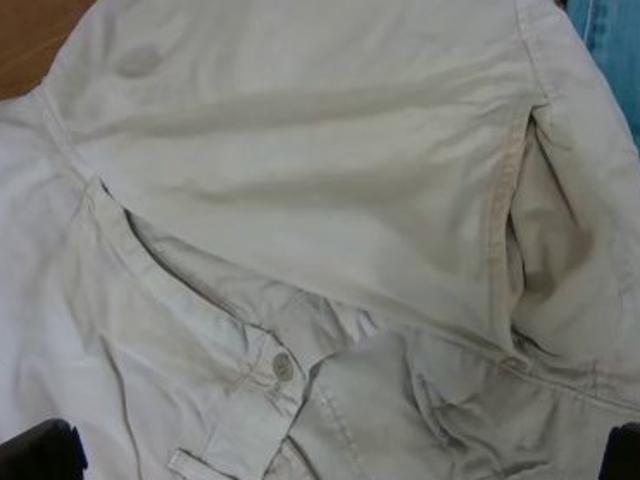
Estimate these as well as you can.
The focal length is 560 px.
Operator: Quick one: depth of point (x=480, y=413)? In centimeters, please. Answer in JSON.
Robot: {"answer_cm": 33.2}
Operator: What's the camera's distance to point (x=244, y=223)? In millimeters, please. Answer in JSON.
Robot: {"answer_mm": 363}
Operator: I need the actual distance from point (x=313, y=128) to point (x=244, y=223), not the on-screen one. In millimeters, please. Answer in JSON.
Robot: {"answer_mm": 75}
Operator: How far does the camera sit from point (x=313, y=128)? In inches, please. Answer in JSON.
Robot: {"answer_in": 14.0}
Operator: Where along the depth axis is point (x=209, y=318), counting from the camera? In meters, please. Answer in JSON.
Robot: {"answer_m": 0.365}
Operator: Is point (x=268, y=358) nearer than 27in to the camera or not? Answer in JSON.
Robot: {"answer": true}
